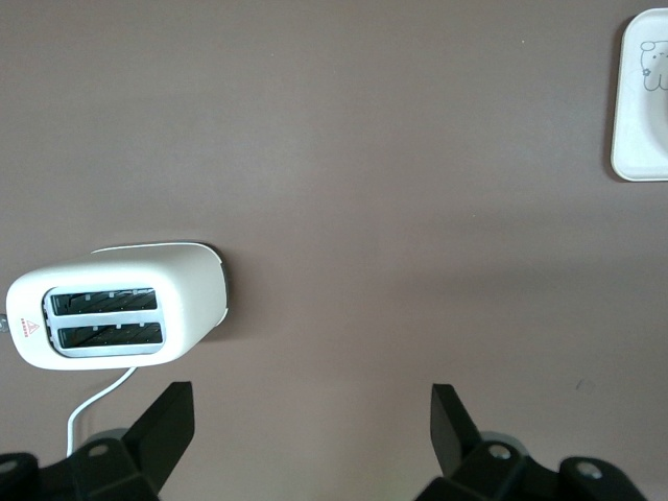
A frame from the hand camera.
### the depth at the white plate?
roughly 55cm

